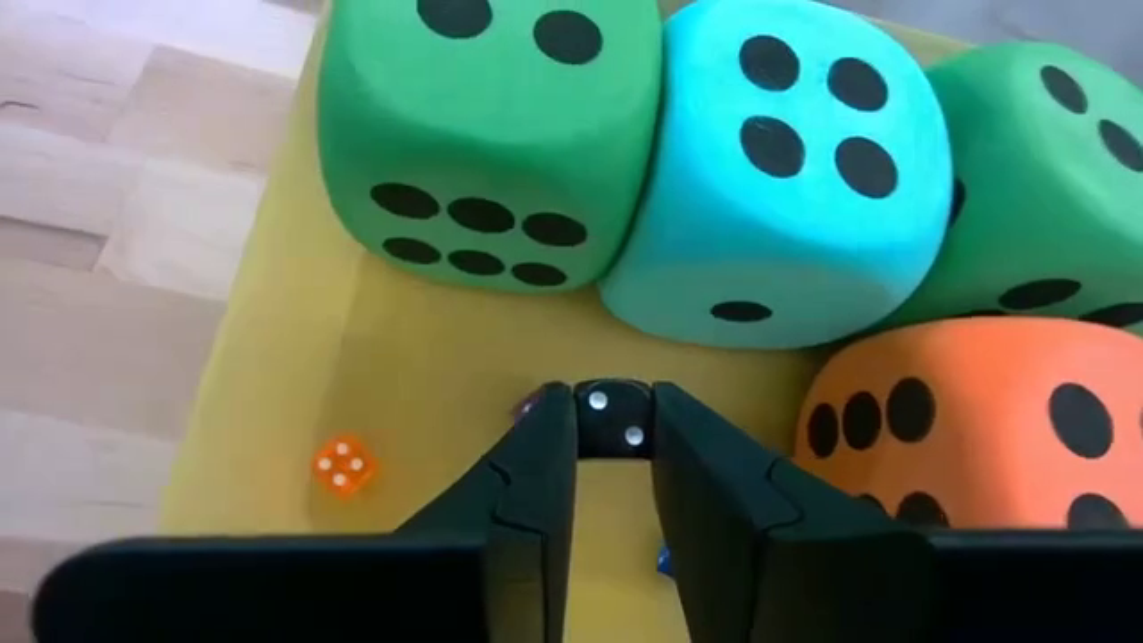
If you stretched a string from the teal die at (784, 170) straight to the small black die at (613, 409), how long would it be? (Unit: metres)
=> 0.077 metres
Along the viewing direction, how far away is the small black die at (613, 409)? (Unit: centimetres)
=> 10.2 centimetres
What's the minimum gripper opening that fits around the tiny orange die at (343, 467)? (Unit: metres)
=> 0.016 metres
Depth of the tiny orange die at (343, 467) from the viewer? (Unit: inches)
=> 6.4 inches
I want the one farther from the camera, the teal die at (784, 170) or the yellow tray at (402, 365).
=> the yellow tray
